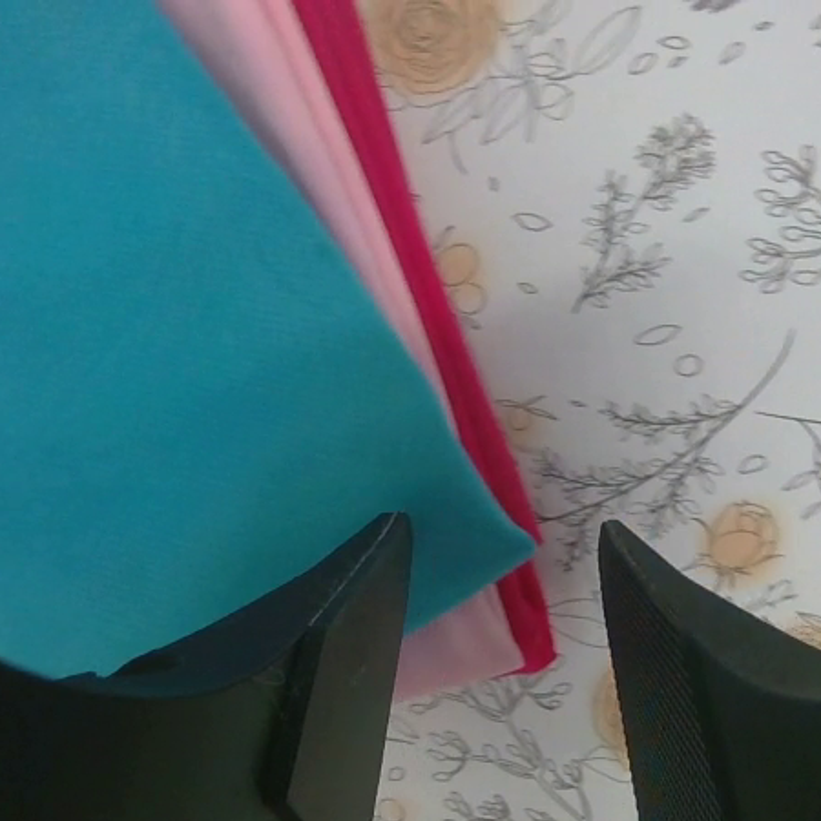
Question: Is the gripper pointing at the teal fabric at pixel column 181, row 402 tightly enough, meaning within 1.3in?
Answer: No.

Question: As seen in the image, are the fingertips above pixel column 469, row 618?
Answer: Yes.

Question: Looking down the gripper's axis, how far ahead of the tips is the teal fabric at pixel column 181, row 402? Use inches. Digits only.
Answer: 1.2

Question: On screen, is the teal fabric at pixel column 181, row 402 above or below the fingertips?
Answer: Above.

